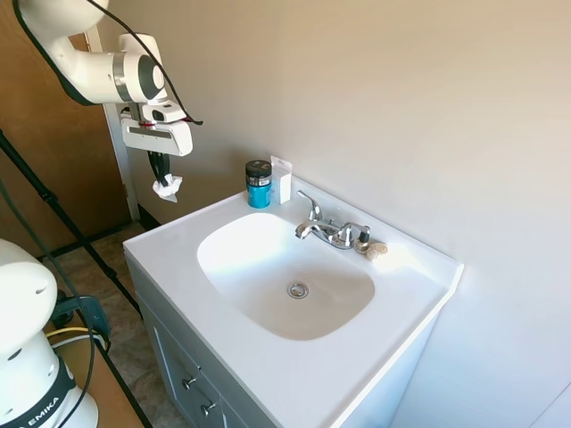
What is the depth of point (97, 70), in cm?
66.1
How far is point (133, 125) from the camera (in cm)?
84.9
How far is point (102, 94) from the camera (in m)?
0.681
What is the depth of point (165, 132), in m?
0.808
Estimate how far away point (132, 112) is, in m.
0.795
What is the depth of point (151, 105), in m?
0.781
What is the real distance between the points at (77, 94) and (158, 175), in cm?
26.4
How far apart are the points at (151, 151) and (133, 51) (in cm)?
24.4
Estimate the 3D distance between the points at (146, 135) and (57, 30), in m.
0.346
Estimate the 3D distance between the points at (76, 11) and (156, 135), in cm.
37.3
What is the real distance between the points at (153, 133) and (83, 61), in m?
0.206
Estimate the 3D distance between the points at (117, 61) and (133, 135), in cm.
22.8
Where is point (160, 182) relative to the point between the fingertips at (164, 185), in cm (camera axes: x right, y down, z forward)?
-0.7, -0.6, -1.2
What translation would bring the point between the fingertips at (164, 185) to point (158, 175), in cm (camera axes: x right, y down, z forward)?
-0.8, -2.3, -2.2
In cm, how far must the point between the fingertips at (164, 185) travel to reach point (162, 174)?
4.0
